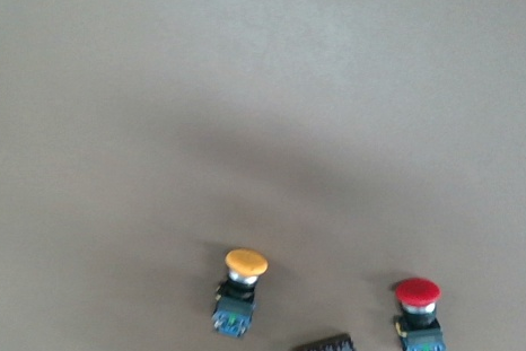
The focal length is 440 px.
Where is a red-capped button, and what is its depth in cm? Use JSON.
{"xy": [414, 292], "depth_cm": 40.5}
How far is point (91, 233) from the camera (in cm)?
44.0
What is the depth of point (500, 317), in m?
0.425
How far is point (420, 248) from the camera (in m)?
0.412
